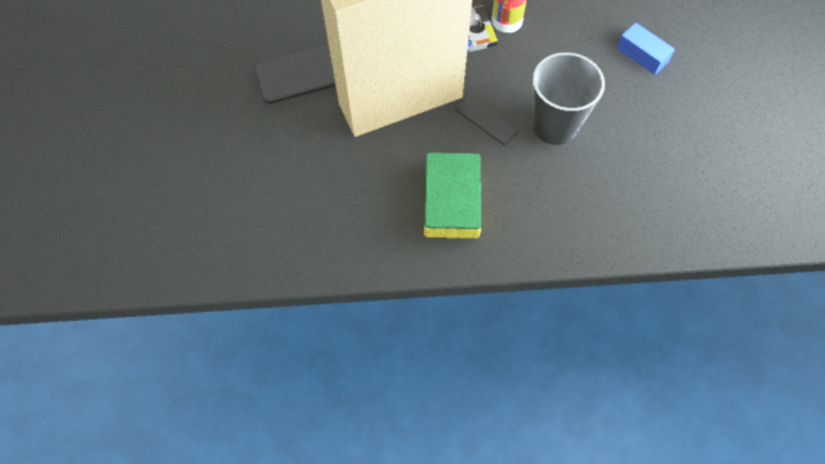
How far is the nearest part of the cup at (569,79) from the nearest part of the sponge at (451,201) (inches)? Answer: 3.4
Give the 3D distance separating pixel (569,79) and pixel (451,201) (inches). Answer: 8.7
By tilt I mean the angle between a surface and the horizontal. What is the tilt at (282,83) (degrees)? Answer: 0
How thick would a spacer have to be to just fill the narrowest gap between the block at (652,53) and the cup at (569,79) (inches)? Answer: 4.9
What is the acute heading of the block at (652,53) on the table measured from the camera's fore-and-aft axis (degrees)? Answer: 44
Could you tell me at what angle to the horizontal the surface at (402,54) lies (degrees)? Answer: 90
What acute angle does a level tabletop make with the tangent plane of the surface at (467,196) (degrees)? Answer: 0
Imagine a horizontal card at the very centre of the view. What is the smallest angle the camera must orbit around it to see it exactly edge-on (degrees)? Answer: 65
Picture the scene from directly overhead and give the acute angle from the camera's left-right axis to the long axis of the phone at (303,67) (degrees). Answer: 18
